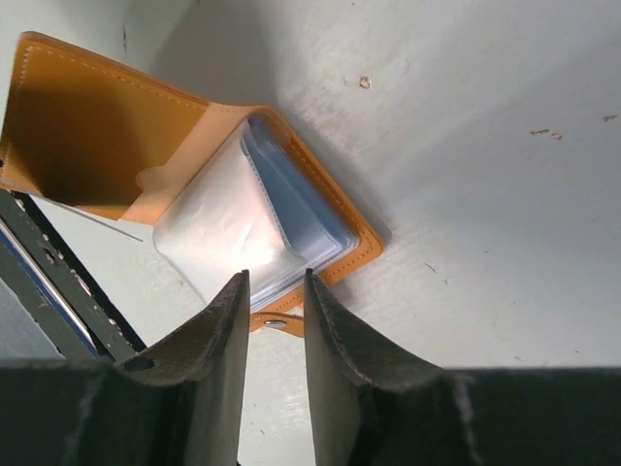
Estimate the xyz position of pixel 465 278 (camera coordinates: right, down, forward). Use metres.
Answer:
(0.058, 0.017, 0.162)

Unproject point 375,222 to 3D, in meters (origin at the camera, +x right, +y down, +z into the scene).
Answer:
(0.025, -0.004, 0.169)

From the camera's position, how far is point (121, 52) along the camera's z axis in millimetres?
189

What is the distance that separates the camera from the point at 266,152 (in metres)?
0.159

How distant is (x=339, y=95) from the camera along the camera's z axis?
0.499ft

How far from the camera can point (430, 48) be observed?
0.132 meters

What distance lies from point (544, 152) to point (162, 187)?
14.7 cm

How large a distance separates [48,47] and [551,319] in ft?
0.610

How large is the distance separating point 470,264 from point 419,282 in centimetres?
2.2

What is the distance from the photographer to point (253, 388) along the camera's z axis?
0.263 m

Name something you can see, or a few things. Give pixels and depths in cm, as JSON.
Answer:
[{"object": "card", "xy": [222, 233], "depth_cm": 17.3}]

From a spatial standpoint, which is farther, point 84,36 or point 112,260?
point 112,260

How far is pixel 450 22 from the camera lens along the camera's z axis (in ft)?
0.417

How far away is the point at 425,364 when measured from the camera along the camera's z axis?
0.250 ft

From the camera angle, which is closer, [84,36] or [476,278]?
[476,278]

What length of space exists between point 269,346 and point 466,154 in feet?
0.493

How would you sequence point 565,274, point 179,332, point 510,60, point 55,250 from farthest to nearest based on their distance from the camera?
1. point 55,250
2. point 565,274
3. point 510,60
4. point 179,332

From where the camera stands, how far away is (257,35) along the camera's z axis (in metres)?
0.156
